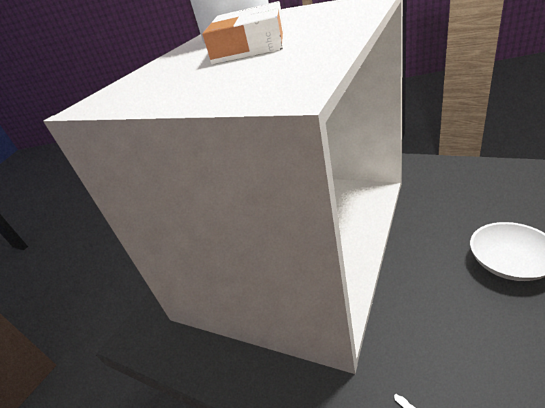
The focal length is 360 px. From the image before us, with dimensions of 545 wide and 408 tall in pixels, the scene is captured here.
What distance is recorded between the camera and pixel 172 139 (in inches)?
10.61

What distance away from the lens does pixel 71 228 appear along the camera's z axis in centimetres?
223.3

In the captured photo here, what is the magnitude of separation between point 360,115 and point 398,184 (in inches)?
5.53

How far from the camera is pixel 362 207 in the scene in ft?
1.92

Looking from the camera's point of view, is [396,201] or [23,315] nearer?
[396,201]

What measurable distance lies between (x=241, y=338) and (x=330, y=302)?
173 millimetres

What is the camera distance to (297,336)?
0.38 meters

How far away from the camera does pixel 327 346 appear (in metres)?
0.37

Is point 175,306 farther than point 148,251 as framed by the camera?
Yes

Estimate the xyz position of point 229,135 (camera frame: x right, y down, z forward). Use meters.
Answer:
(-0.030, -0.047, 0.245)

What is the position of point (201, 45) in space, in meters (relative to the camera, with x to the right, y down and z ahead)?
(-0.088, -0.197, 0.442)

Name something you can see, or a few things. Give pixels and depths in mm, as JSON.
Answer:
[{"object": "bowl", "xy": [510, 250], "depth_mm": 466}, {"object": "box", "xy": [245, 33], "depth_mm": 334}]

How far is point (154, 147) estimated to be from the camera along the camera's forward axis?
0.28 meters

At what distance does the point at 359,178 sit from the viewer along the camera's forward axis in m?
0.64

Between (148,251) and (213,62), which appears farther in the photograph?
(148,251)

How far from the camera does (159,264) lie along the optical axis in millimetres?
405

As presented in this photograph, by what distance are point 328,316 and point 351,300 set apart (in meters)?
0.12

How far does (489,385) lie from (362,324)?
5.23 inches
